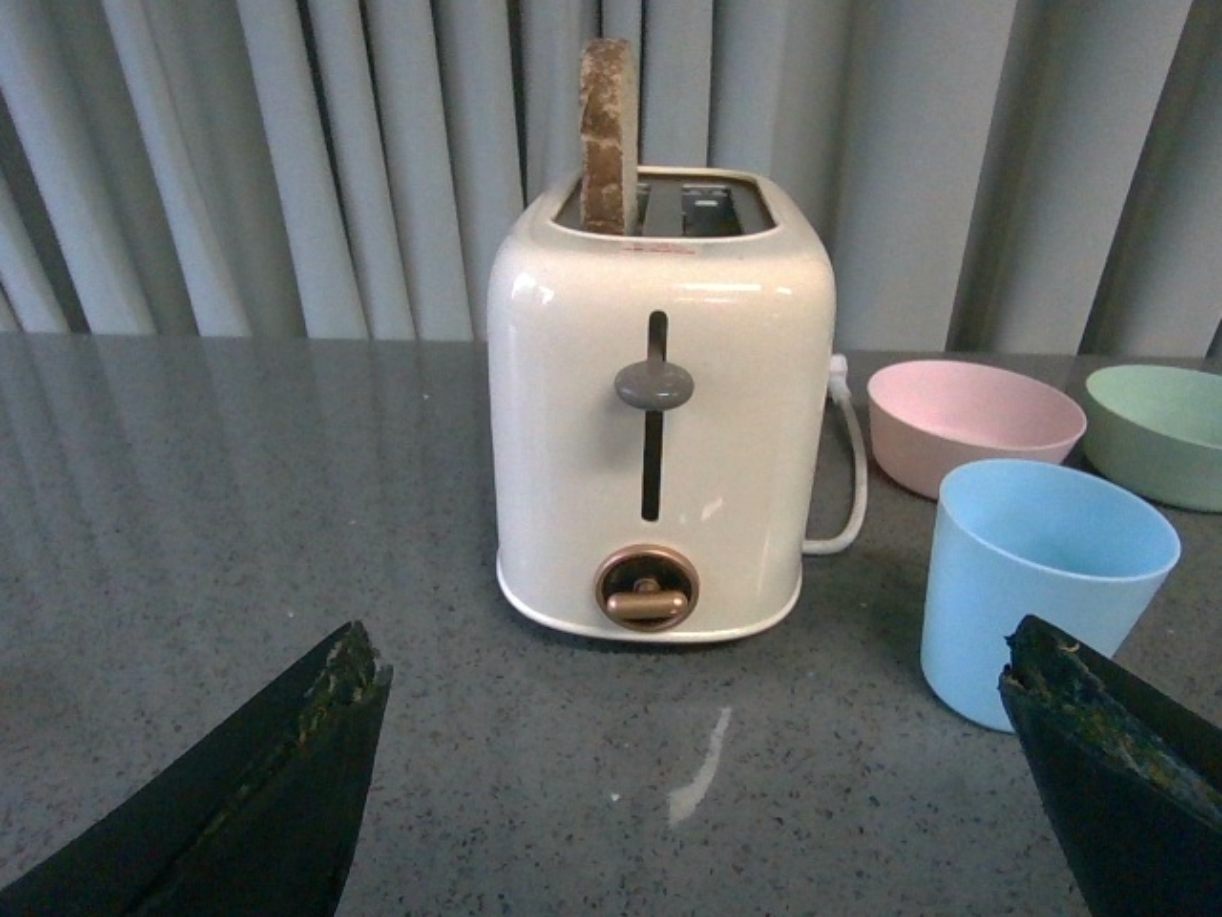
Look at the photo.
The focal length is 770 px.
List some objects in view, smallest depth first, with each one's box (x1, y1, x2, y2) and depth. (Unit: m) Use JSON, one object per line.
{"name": "white toaster", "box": [487, 168, 834, 642], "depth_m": 0.227}
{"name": "light blue cup", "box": [920, 458, 1180, 732], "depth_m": 0.287}
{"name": "bread slice", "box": [580, 38, 640, 235], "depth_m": 0.294}
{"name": "green cup", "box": [1083, 365, 1222, 512], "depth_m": 0.404}
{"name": "pink cup", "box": [867, 359, 1086, 499], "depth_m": 0.491}
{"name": "gray curtain", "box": [0, 0, 1222, 357], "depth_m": 0.572}

